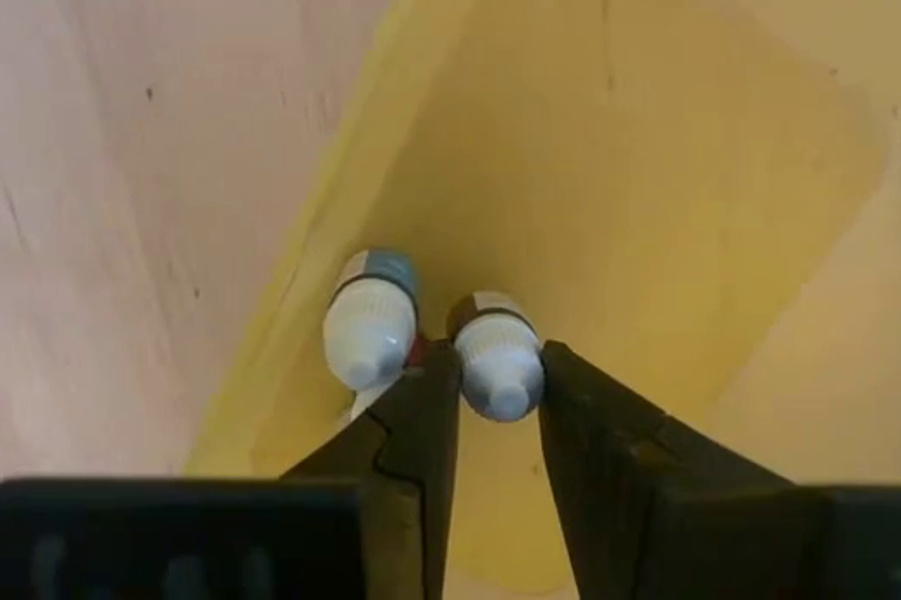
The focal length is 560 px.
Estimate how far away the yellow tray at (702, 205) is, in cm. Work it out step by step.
Real span ≈ 11.8 cm
Edge pixels: (324, 173), (743, 361)
Apparent span = √((743 − 324)² + (361 − 173)²) = 459 px
Distance from the camera = focal length × real span / apparent span = 560 × 11.8 / 459 = 14.4 cm
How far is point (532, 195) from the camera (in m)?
0.130
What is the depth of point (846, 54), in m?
0.123
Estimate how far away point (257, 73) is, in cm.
11.8
